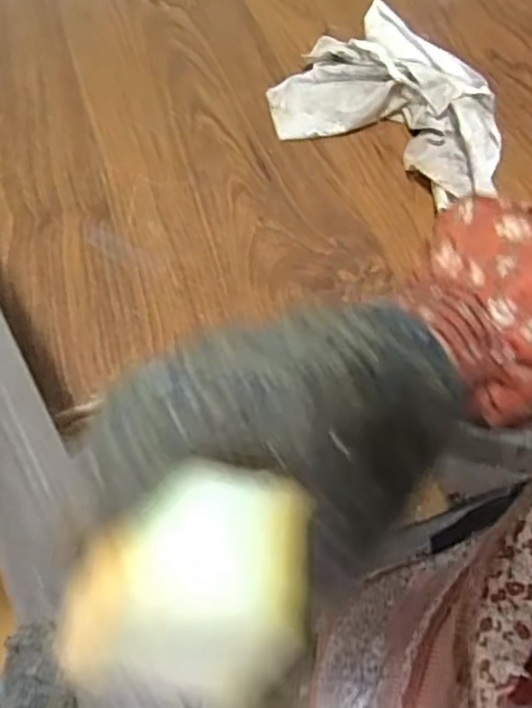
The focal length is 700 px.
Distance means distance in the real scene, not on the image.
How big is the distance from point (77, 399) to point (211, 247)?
5.54 inches

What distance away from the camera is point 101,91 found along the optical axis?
1.958 feet

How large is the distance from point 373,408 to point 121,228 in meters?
0.333

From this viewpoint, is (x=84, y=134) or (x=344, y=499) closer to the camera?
(x=344, y=499)

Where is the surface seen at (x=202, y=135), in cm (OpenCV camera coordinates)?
(-5.3, -18.6, 56.4)

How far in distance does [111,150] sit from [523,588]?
1.464 ft

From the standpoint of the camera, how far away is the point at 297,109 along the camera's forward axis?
562mm

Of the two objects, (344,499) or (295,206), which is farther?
(295,206)

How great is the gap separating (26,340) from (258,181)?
208 mm

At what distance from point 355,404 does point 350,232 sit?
30.2 cm

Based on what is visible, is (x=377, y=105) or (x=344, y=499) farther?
(x=377, y=105)

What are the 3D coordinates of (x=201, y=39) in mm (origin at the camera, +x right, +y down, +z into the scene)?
(-62, -305, 631)

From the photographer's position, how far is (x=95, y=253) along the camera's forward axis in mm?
502

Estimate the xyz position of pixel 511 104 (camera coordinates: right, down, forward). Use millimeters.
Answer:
(214, -221, 583)

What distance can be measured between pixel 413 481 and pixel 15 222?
391 mm

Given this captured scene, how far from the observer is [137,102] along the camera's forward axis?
0.590 metres

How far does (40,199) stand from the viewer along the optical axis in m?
0.530

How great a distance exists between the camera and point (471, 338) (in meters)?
0.276

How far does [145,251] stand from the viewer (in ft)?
1.647

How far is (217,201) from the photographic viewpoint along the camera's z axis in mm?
526

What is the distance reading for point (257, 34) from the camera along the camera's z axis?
2.073 feet
